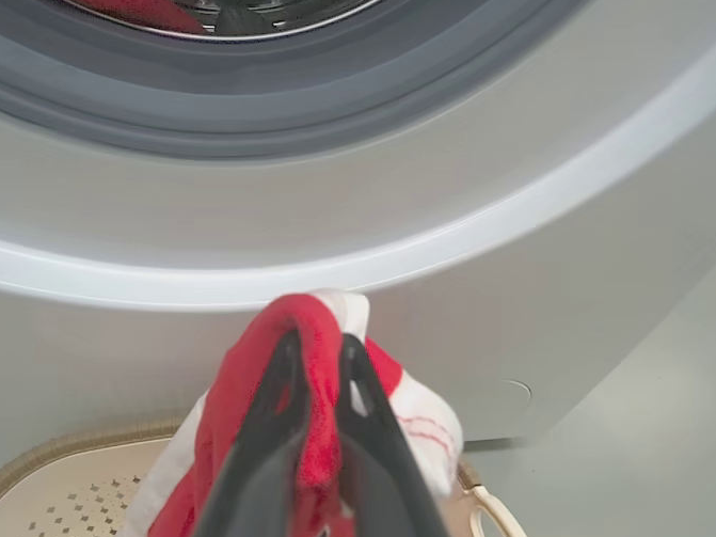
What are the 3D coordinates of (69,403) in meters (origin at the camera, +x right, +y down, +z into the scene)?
(-0.163, 0.077, 0.285)

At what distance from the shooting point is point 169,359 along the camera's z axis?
0.883 feet

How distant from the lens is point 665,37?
199 millimetres

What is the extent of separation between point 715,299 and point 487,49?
0.64 meters

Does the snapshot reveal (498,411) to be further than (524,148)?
Yes

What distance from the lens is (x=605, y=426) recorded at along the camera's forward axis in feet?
1.65

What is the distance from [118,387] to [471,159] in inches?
8.64

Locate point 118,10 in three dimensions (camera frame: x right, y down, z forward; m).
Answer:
(-0.100, -0.108, 0.209)

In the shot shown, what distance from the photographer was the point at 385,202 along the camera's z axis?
23.8cm

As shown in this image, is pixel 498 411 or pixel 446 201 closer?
pixel 446 201

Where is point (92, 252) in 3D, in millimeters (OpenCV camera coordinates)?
(-119, -6, 226)

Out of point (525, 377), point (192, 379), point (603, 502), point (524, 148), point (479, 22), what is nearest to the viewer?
point (479, 22)

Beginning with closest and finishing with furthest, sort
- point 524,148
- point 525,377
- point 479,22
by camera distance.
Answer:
point 479,22 → point 524,148 → point 525,377

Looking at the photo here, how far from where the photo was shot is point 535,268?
0.880 feet

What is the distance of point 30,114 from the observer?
17.4 centimetres

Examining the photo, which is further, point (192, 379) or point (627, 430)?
point (627, 430)

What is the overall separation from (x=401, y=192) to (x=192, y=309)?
0.11 meters

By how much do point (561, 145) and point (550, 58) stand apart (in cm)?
4.3

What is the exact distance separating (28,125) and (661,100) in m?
0.25

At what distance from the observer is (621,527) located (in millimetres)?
434

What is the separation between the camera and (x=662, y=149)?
219 millimetres

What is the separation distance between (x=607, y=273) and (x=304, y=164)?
6.94 inches

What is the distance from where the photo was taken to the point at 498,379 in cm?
36.0
